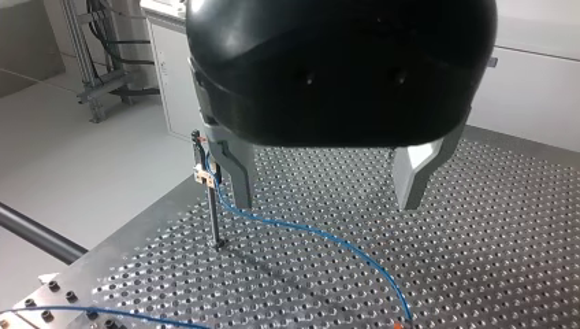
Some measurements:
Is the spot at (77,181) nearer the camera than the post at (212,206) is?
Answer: No
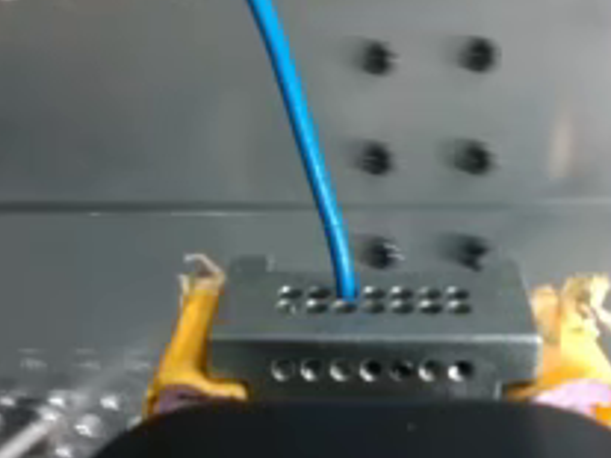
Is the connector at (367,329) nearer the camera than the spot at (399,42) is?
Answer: Yes
